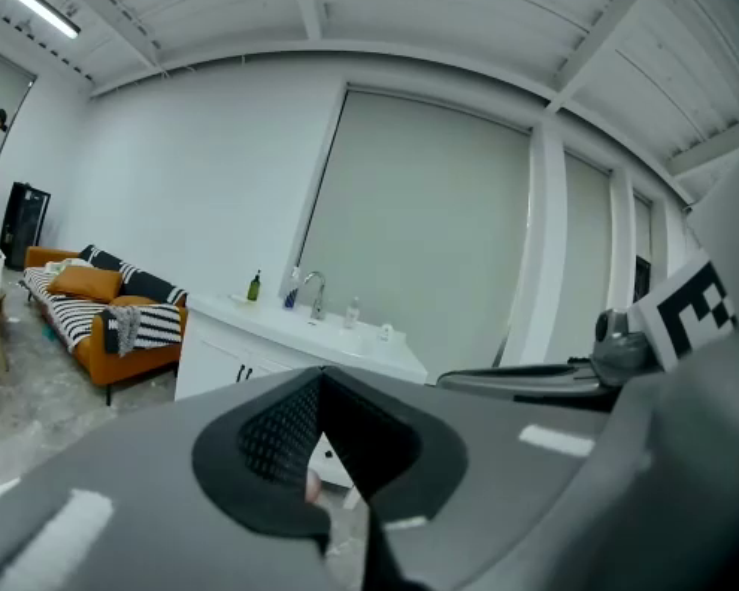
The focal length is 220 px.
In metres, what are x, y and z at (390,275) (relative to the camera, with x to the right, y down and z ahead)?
(0.140, -0.132, 1.501)

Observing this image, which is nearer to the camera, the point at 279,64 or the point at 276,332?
the point at 276,332

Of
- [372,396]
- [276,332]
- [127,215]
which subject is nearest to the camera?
[372,396]

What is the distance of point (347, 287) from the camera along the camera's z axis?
1.48m

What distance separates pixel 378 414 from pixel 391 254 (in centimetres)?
146.2

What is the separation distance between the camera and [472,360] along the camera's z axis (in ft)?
5.27

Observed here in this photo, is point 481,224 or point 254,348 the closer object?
point 254,348

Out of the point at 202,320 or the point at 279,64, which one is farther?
the point at 279,64

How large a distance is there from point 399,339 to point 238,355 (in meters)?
0.82

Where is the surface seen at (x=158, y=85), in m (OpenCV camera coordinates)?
(-2.187, -2.239, 1.092)

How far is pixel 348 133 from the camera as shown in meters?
1.41

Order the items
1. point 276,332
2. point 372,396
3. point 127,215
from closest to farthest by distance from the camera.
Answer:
point 372,396
point 276,332
point 127,215

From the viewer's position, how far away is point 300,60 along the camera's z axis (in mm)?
1203

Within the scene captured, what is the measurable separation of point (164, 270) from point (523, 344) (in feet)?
8.52

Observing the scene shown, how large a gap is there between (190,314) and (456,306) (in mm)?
1563

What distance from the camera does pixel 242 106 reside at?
119.8 centimetres

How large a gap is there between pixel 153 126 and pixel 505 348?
3.65 metres

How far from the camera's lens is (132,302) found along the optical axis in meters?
0.95

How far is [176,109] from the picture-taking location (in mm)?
1146

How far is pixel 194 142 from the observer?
1185mm

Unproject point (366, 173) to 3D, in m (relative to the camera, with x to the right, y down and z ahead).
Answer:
(0.003, -0.849, 1.442)

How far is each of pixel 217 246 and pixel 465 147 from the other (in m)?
1.97

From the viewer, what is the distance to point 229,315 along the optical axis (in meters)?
0.78
